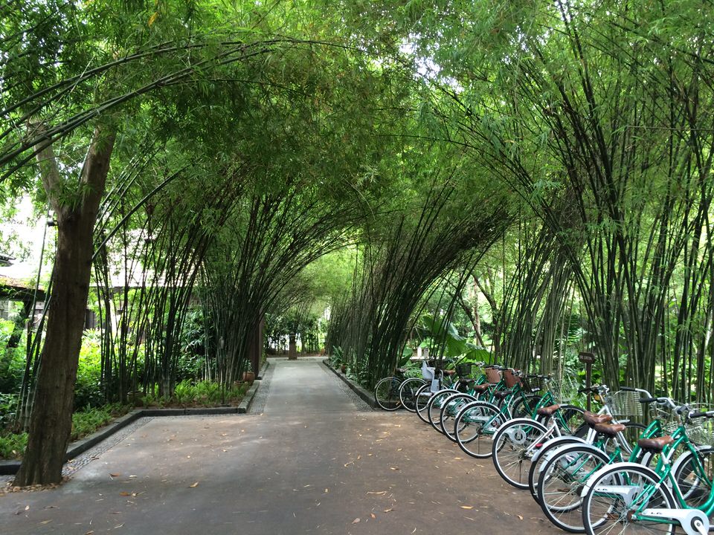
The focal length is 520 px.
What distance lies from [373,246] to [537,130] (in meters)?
4.54

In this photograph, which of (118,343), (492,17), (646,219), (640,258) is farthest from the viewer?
(118,343)

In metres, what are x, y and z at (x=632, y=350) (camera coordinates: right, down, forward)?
(1.83, 0.55, 3.46)

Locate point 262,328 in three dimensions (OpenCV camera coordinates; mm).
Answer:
(-2681, 1714, 14773)

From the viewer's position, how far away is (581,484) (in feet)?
8.82

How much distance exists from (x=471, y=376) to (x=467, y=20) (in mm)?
5181

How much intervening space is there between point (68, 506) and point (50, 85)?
2.42 metres

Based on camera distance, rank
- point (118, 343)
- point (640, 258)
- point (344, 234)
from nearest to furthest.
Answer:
point (640, 258)
point (118, 343)
point (344, 234)

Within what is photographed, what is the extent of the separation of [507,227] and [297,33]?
321cm

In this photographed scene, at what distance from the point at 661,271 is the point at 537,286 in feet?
6.96

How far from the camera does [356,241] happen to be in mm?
8219

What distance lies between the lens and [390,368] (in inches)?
285

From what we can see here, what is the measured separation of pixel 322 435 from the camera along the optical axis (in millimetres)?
5168

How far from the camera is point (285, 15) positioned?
3.43m

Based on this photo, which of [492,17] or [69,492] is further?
[69,492]

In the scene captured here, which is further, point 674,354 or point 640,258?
point 640,258

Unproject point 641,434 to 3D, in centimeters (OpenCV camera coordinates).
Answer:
(158, 93, 290)

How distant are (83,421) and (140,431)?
1.85ft

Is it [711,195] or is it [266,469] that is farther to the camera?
[266,469]

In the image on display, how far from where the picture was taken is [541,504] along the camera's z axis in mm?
2697

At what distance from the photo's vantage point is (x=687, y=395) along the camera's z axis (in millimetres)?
3574

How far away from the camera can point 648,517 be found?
2.29 m

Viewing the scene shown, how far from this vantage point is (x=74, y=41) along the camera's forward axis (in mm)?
2879
